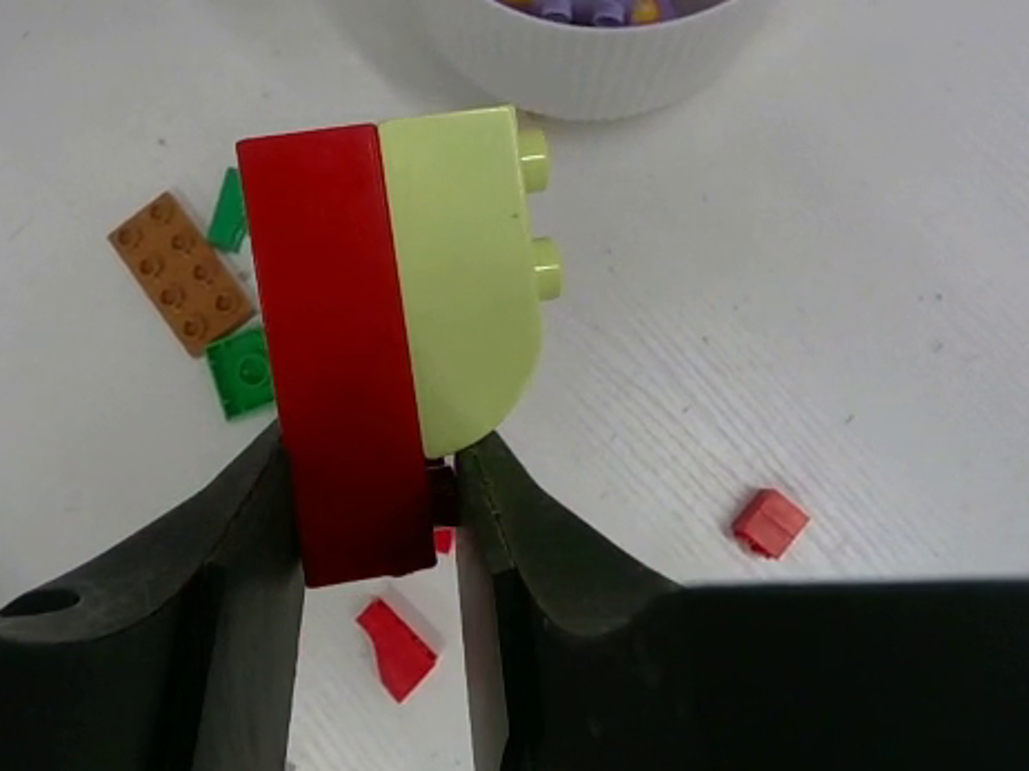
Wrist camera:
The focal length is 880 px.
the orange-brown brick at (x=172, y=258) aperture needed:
3.1 cm
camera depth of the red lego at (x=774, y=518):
31.0 cm
